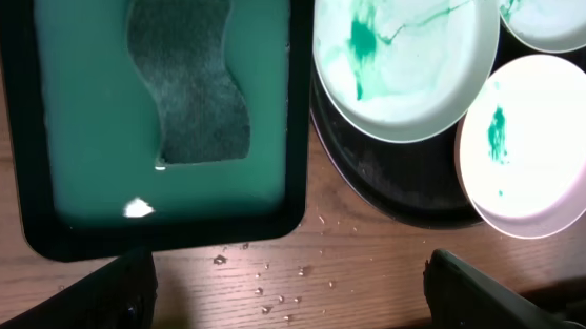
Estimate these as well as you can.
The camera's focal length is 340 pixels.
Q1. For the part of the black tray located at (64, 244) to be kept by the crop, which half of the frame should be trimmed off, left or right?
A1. right

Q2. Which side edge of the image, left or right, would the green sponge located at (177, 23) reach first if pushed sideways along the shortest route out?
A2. left

